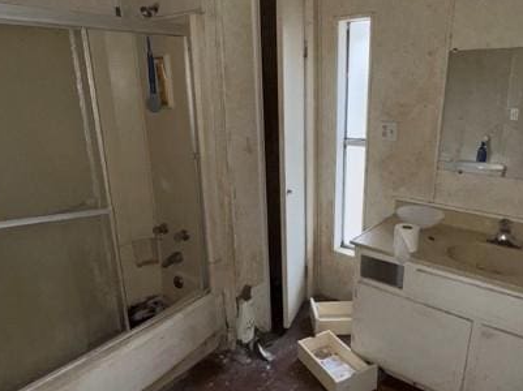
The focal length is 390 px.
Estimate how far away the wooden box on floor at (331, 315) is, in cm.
242.4
